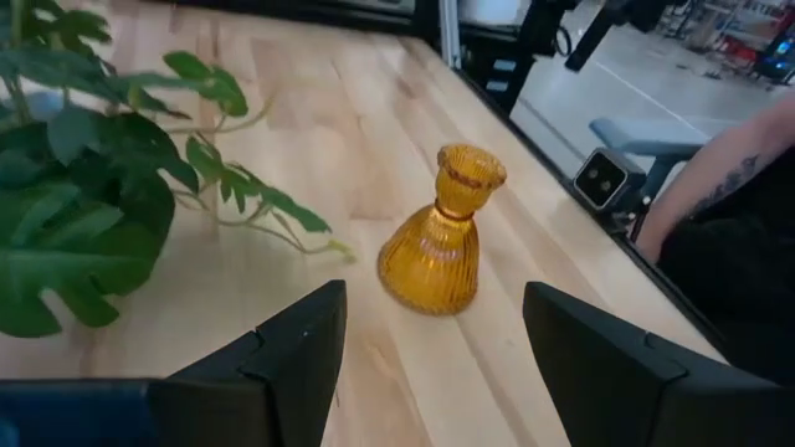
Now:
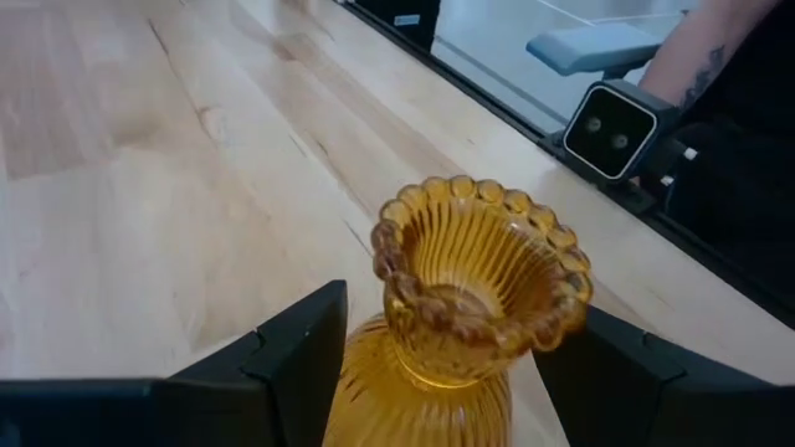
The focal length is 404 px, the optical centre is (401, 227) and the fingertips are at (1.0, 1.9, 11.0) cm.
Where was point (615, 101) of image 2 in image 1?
[607, 161]
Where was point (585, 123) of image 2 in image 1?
[589, 172]
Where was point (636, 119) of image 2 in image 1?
[616, 174]
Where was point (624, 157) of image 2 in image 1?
[606, 195]
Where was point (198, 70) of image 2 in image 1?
[358, 93]
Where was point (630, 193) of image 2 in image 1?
[610, 221]
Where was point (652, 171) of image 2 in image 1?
[624, 209]
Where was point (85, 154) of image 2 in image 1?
[299, 124]
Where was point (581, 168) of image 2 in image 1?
[582, 200]
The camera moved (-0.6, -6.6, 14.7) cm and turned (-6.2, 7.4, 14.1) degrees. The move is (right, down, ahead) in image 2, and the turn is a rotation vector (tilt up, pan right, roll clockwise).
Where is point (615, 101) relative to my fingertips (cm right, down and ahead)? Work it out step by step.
Same point in image 1: (607, 161)
Lens distortion: small
With the camera's turn undone = (607, 161) rotated by (6.2, -7.4, -14.1) degrees = (524, 79)
Parallax in x = 524 - 615 = -91 px
Pixels from centre = 524 - 401 = 123 px
Depth = (focal length * move right - pixels from centre * move ahead) / parallax = (404 * (-0.6) - 123 * 14.7) / (-91) = (-242.4 - 1808.1) / (-91) = -2050.5 / (-91) = 22.5 cm
Right of the camera: about 12.1 cm
Down from the camera: about -7.1 cm
Offset = (right, down, depth) - fingertips = (12.1, -7.1, 22.5) - (1.0, 1.9, 11.0) = (11.1, -9.0, 11.5) cm
Would the fingertips close on that exact spot? no
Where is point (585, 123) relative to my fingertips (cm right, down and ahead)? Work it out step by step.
Same point in image 1: (589, 172)
Lens distortion: small
With the camera's turn undone = (589, 172) rotated by (6.2, -7.4, -14.1) degrees = (510, 93)
Parallax in x = 510 - 585 = -75 px
Pixels from centre = 510 - 401 = 109 px
Depth = (focal length * move right - pixels from centre * move ahead) / parallax = (404 * (-0.6) - 109 * 14.7) / (-75) = (-242.4 - 1602.3) / (-75) = -1844.7 / (-75) = 24.6 cm
Right of the camera: about 11.3 cm
Down from the camera: about -6.4 cm
Offset = (right, down, depth) - fingertips = (11.3, -6.4, 24.6) - (1.0, 1.9, 11.0) = (10.3, -8.3, 13.6) cm
Would the fingertips close on that exact spot? no
